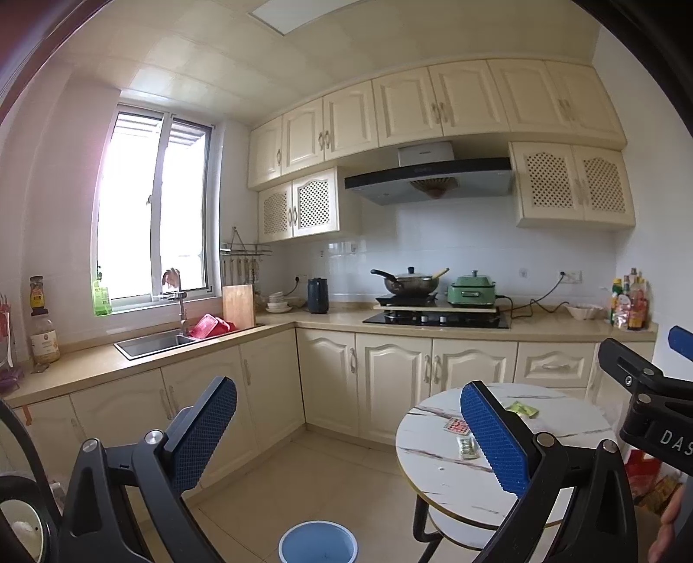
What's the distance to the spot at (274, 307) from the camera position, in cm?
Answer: 190.6 cm
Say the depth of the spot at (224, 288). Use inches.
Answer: 64.0 in
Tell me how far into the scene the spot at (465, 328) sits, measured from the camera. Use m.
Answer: 1.182 m
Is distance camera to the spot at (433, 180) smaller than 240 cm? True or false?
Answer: true
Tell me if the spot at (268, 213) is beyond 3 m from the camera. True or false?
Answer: false
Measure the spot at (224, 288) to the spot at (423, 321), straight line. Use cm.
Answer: 124.6 cm
